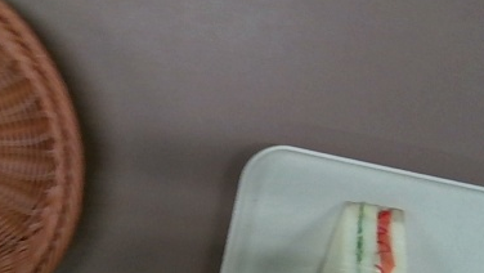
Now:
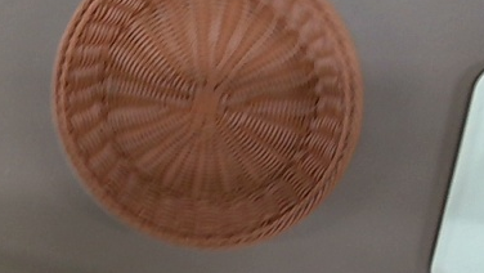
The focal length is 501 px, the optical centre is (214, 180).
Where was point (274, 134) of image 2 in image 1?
[4, 199]
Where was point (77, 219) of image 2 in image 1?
out of view
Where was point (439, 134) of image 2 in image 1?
[206, 225]
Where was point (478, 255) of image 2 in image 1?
out of view
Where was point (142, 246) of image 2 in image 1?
out of view
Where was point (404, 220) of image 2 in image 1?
out of view
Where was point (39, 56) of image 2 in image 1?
out of view
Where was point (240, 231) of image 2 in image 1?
out of view
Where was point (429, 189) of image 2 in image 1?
out of view
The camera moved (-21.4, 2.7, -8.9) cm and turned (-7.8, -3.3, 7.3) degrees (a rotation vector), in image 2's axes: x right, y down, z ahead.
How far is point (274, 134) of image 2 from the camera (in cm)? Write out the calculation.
Match in image 1: (4, 199)
Lens distortion: small
With the camera's turn undone = (4, 199) rotated by (7.8, 3.3, -7.3) degrees = (37, 155)
Parallax in x = 37 - 274 = -237 px
Pixels from centre = 37 - 214 = -177 px
Depth = (focal length * move right - pixels from centre * move ahead) / parallax = (501 * (-21.4) - (-177) * (-8.9)) / (-237) = (-10721.4 - 1575.3) / (-237) = -12296.7 / (-237) = 51.9 cm
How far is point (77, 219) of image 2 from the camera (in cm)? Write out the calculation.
Match in image 1: out of view, so can't triangulate
Depth ≈ 58.5 cm
